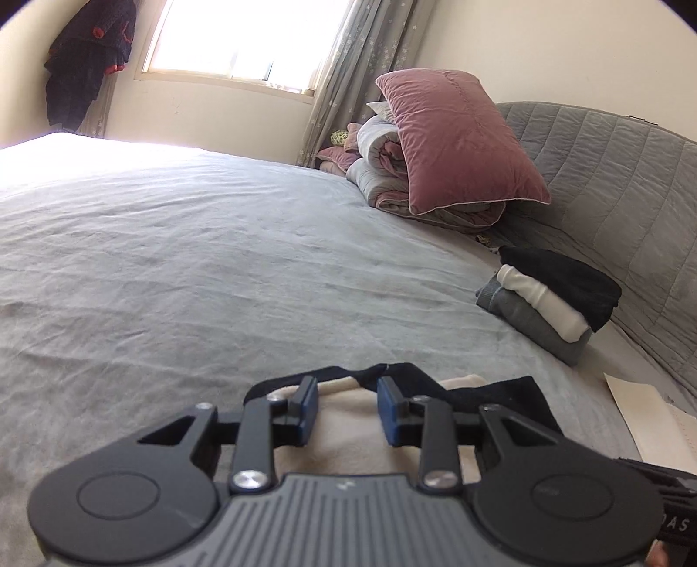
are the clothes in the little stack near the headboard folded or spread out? they're folded and piled on top of each other.
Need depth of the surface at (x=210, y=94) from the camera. 1.883 m
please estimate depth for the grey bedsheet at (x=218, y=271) 0.325 m
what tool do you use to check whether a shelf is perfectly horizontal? a spirit level
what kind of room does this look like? it looks like a bedroom with a window and curtains.
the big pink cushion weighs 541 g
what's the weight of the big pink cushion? 541 g
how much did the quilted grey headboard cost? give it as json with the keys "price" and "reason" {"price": null, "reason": "can't tell the price from a photo"}
